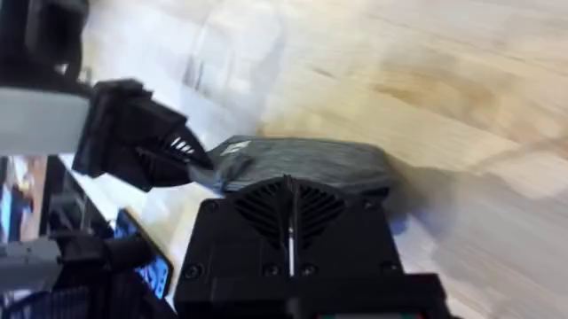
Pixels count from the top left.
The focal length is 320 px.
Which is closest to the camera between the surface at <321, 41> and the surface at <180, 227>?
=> I'd say the surface at <321, 41>.
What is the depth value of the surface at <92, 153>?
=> 32.7 centimetres, roughly.
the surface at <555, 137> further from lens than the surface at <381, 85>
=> No
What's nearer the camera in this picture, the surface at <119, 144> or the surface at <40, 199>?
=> I'd say the surface at <119, 144>.
